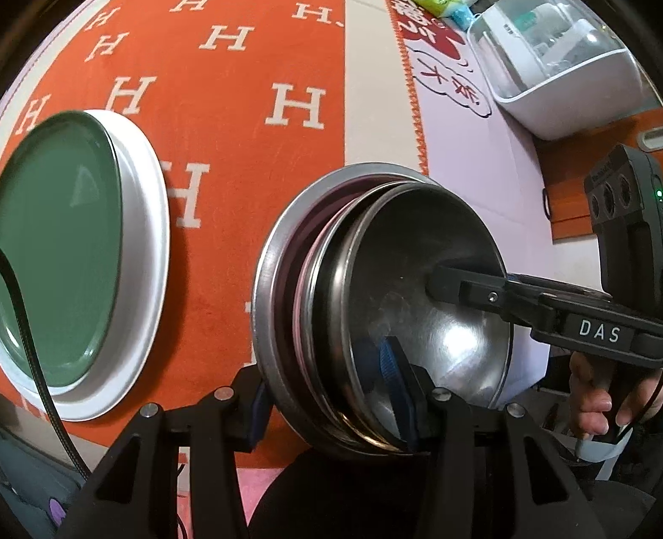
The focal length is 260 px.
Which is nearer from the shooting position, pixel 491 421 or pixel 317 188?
pixel 491 421

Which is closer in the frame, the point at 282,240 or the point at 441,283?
the point at 282,240

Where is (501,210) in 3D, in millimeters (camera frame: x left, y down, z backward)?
(-196, -70, -250)

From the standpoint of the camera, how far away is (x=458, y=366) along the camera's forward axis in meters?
0.132

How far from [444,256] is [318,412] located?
0.334 ft

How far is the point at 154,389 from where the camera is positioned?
0.126 m

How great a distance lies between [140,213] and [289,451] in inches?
7.20

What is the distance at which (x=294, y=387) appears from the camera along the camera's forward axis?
88mm

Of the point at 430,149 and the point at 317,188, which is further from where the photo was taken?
the point at 430,149

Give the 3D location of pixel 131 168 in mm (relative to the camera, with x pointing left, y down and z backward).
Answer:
(119, -62, -113)

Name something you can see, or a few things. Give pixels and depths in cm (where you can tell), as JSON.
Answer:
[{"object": "clear lid", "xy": [558, 63]}, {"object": "white plate", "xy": [147, 254], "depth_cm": 11.7}, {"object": "green plate", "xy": [46, 246]}, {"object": "pale printed cloth", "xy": [457, 88], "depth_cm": 25.2}, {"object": "orange H-patterned cloth", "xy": [228, 119], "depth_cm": 15.5}, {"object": "black cable", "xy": [30, 351]}]

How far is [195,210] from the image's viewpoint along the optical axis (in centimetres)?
14.5

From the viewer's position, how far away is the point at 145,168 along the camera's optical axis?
0.118m

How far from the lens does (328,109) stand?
0.599 feet

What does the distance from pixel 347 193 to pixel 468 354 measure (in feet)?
0.371

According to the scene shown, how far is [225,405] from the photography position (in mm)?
68

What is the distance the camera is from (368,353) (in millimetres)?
124

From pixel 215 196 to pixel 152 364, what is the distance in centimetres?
11.5
